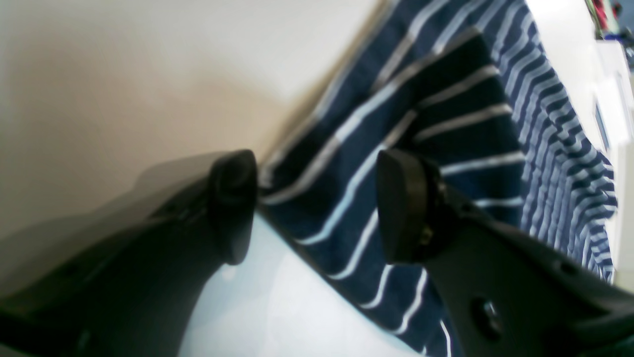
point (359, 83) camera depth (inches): 6
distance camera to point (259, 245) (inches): 4
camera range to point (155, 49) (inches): 4
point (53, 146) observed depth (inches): 3
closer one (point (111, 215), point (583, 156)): point (111, 215)
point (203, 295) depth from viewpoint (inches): 4
